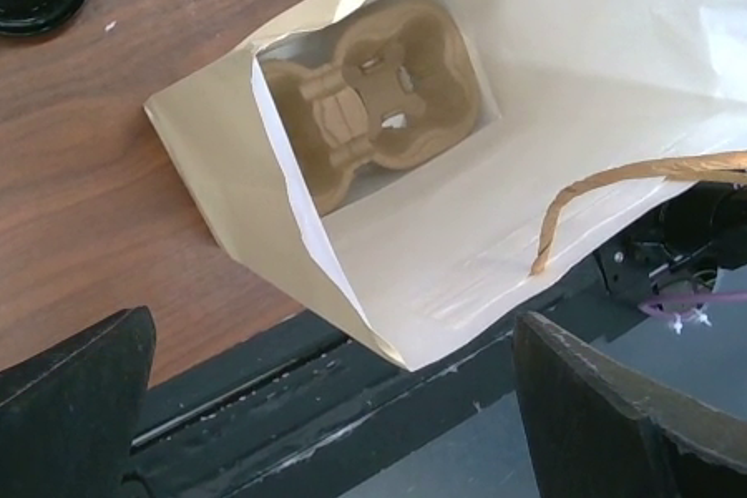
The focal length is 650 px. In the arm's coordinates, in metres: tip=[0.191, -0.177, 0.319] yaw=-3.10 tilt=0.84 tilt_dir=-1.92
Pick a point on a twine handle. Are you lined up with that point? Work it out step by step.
Twine handle: pixel (689, 168)
Where the gripper would land if lowered straight down: (166, 216)
Offset right in the picture ≈ 0.083 m
Offset up in the picture ≈ 0.036 m
Picture right, in the arm's axes = (cos(yaw), sin(yaw)) = (cos(-3.10), sin(-3.10)) = (-0.999, -0.042)
Picture up, in the arm's axes = (-sin(yaw), cos(yaw)) = (0.042, -0.999)
Move = offset right × picture right + offset up × picture up = 0.083 × (-0.999, -0.042) + 0.036 × (0.042, -0.999) = (-0.081, -0.039) m
Target = tip + move = (0.191, -0.177) + (-0.081, -0.039) = (0.110, -0.216) m
Length of the move = √((-0.081)² + (-0.039)²) = 0.090 m
Lined up (within 0.02 m)? 0.090 ≥ 0.02, so no
